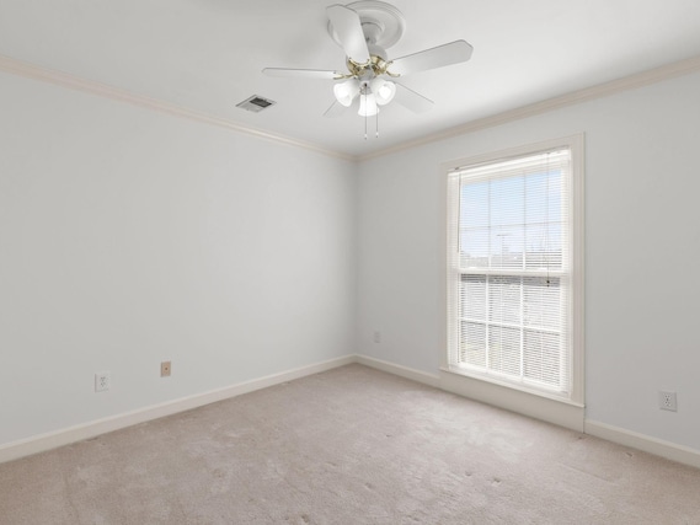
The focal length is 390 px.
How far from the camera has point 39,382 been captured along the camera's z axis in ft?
8.06

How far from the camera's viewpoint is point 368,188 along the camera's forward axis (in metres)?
4.37

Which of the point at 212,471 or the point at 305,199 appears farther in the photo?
the point at 305,199

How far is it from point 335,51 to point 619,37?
1.52m

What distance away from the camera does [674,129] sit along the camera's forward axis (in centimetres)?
242

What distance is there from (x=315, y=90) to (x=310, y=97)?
126 mm

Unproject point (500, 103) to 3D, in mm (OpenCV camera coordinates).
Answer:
(1136, -1202, 2987)

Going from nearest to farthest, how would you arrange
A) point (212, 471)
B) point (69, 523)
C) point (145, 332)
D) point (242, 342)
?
point (69, 523) → point (212, 471) → point (145, 332) → point (242, 342)

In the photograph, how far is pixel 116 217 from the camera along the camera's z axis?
2.76 m

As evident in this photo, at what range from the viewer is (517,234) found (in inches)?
125

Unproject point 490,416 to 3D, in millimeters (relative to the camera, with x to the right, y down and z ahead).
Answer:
(1085, 1190, 3056)

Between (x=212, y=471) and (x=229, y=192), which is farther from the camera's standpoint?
(x=229, y=192)

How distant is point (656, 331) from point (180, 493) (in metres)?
2.95

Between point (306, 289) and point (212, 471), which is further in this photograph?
point (306, 289)

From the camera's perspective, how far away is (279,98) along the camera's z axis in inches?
113

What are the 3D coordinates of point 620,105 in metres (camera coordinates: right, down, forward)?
(1.79, -1.04, 2.62)

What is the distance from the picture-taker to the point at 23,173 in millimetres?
2390

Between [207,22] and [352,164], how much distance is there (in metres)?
2.63

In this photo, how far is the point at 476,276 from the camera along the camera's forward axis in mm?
3445

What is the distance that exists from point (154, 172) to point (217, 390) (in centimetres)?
183

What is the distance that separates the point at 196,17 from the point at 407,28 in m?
1.05

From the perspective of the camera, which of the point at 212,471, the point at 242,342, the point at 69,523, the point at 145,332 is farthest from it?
the point at 242,342

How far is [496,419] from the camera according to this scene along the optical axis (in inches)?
118
